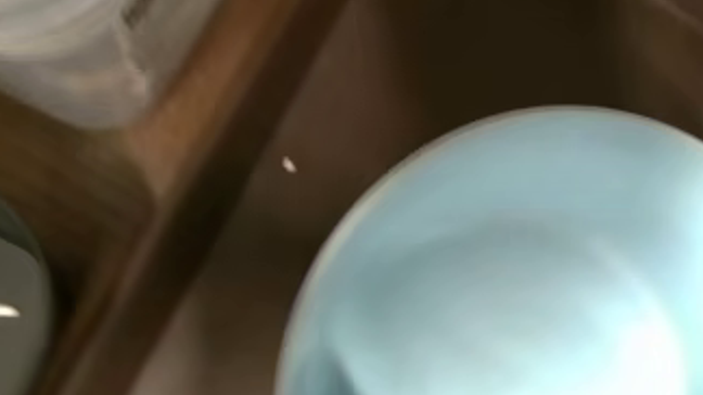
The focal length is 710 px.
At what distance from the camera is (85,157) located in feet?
0.556

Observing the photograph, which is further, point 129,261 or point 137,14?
point 129,261

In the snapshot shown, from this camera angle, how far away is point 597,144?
0.151 metres

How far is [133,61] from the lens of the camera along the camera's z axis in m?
0.135

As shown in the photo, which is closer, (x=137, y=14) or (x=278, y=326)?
(x=137, y=14)

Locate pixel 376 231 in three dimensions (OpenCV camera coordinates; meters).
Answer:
(0.006, 0.008, 0.154)

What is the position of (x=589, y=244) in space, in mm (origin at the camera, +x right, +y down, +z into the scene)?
(58, 12, 172)

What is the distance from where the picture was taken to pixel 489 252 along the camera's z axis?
177 mm

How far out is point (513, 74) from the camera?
0.189m

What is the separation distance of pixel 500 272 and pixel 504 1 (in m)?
0.073

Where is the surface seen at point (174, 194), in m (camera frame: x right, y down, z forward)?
(-0.042, -0.001, 0.169)

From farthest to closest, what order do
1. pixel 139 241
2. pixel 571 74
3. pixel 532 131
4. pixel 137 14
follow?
pixel 571 74 > pixel 139 241 > pixel 532 131 > pixel 137 14

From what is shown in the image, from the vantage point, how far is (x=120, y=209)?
0.553ft

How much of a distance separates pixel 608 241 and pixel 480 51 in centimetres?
6.0

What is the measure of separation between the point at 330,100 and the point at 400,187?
0.046 meters

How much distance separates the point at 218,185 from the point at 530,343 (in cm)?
8.7

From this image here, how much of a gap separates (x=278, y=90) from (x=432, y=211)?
0.049 meters

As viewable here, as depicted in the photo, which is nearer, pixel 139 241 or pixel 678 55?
pixel 139 241

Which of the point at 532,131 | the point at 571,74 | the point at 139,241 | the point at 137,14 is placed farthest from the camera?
the point at 571,74

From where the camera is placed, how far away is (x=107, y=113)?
162 mm

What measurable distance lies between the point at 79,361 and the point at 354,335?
0.210ft

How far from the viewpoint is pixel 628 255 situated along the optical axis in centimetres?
17.0

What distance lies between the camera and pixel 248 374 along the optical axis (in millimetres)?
167
